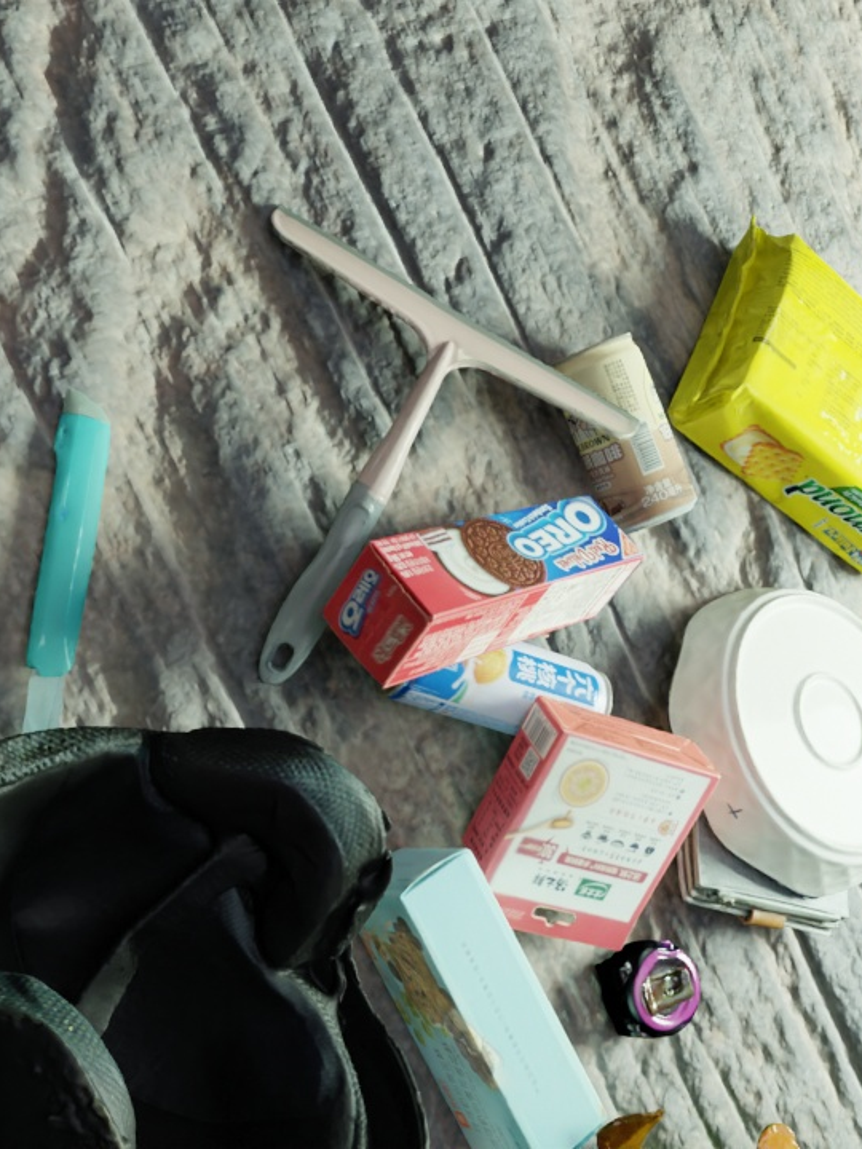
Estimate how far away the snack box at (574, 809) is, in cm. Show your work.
Edge pixels: (635, 723), (524, 932)
True size: about 13.6 cm
Apparent size = sqrt((635 - 524)^2 + (932 - 723)^2) = 237 px
Focal length: about 1460 px
Depth = focal length * true size / apparent size = 1460 * 13.6 / 237 = 83.8 cm
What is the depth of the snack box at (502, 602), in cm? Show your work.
Edge pixels: (332, 630), (622, 531)
True size: about 16.8 cm
Apparent size = sqrt((622 - 332)^2 + (630 - 531)^2) = 306 px
Depth = focal length * true size / apparent size = 1460 * 16.8 / 306 = 80.2 cm
